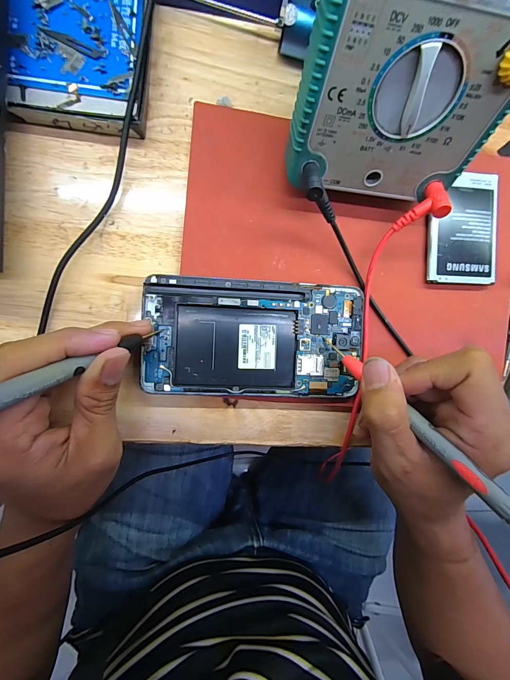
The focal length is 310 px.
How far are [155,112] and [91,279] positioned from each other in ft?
0.395

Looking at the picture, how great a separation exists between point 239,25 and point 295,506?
49.1 centimetres

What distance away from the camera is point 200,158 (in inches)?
8.17

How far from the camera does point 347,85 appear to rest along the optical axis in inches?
5.94

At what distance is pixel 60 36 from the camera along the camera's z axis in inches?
7.76

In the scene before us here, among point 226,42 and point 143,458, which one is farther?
point 143,458

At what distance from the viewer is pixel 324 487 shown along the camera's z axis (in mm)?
415

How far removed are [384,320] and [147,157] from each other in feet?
0.650

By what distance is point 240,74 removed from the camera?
219 millimetres

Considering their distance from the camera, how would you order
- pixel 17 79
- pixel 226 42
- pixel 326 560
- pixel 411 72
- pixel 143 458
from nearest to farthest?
pixel 411 72
pixel 17 79
pixel 226 42
pixel 143 458
pixel 326 560

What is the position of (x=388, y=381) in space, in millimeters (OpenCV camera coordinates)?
(71, 22, 168)

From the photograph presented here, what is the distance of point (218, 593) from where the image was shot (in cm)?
31.2

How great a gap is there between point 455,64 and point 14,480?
276mm

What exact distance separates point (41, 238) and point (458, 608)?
39.1cm

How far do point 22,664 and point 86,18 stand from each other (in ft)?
1.469

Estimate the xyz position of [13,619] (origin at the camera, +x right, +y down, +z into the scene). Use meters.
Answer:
(-0.159, 0.184, 0.207)

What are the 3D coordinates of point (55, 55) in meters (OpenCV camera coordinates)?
(-0.125, -0.178, 0.197)

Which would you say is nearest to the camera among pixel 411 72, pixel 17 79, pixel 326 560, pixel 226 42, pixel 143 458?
pixel 411 72

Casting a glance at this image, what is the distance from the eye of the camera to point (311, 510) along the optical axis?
41.6cm

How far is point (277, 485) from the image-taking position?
0.439 meters

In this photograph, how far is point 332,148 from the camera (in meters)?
0.177

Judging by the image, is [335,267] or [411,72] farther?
[335,267]
